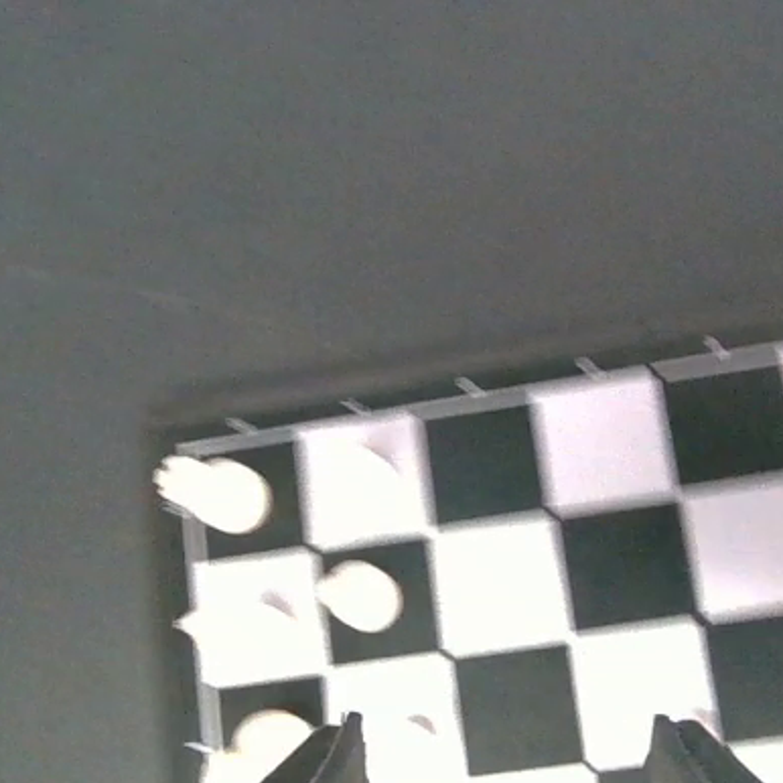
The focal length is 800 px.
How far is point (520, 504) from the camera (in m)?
0.20
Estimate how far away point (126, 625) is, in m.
0.23
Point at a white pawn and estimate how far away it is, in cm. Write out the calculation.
Position in the image: (220, 491)
Edge pixels: (162, 463), (269, 517)
Span in pixels = √((269 - 162)² + (517 - 463)²) = 120 px
Actual span ≈ 3.3 cm
Depth = focal length × actual span / span in pixels = 800 × 3.3 / 120 = 22.0 cm
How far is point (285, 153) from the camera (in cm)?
24.3
